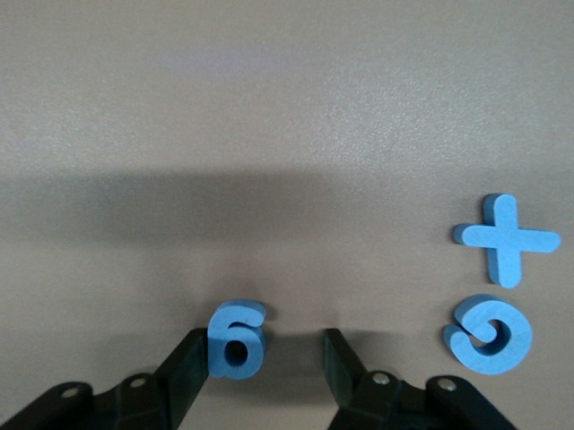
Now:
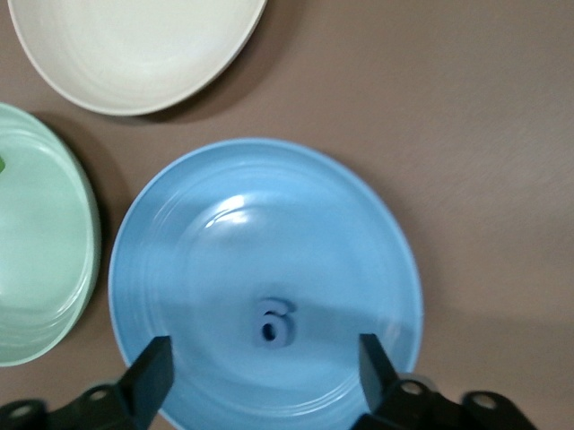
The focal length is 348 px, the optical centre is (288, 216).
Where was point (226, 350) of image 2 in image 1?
out of view
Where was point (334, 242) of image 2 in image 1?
out of view
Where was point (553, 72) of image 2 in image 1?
out of view
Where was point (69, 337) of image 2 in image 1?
out of view
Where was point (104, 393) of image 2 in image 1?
on the gripper
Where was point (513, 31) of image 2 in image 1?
out of view
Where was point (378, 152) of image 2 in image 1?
out of view
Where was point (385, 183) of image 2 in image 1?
out of view
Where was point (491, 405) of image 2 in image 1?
on the gripper
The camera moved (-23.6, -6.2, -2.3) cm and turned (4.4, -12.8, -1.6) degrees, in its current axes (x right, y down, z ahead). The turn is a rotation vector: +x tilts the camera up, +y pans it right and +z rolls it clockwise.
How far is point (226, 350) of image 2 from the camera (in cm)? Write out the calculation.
Same point in image 1: out of view, so can't triangulate
Depth ≈ 23.6 cm
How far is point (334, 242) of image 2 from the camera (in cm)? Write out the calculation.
Same point in image 1: out of view, so can't triangulate
Depth ≈ 21.2 cm
